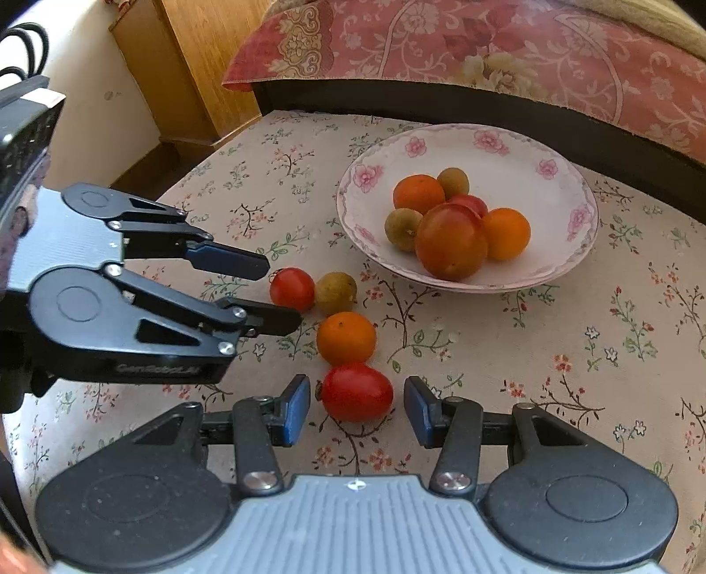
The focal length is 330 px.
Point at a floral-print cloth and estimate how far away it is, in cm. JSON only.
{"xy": [606, 345], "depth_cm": 15.1}
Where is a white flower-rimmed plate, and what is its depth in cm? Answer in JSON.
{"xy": [511, 170], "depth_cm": 23.1}
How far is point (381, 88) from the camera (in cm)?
31.0
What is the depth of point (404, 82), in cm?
28.9
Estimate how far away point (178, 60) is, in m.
0.533
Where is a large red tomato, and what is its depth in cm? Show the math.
Pixel: (354, 393)
Edges: (317, 392), (393, 392)
Size in the image = 393 − 317 = 76 px
True size ≈ 3.4 cm
Depth = focal length × true size / size in the image = 330 × 3.4 / 76 = 14.8 cm
